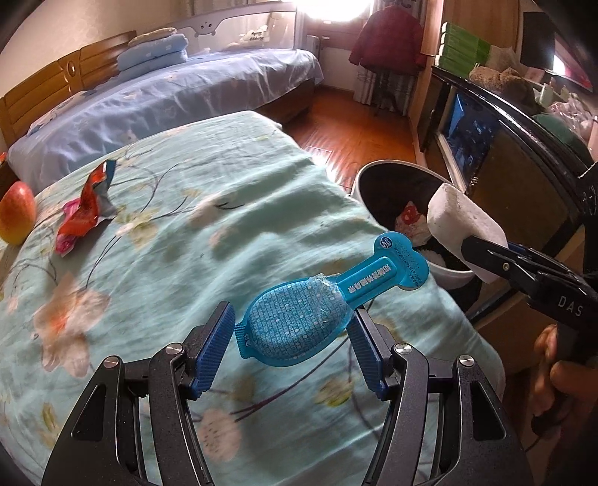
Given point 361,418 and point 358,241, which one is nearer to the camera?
point 361,418

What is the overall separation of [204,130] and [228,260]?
9.78 inches

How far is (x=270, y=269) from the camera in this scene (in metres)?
0.162

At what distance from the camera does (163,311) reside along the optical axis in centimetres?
13.8

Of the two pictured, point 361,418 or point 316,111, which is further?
point 316,111

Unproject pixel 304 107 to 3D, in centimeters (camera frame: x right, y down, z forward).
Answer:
(12.0, -99.7, 145.6)

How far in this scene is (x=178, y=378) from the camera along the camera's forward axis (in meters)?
0.064

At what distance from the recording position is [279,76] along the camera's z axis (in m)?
0.920

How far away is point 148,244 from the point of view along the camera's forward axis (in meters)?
0.172

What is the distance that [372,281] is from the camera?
0.108 m

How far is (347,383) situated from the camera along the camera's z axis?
0.113 m

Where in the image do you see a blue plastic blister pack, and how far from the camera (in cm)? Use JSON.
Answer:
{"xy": [299, 320], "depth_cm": 10.4}

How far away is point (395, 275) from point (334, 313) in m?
0.037

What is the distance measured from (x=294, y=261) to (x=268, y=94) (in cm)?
102.1

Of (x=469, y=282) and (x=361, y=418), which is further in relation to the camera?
(x=469, y=282)

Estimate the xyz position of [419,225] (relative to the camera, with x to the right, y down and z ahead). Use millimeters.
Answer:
(204, -30, 316)

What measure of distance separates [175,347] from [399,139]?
183.3cm

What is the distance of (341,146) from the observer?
1.269m
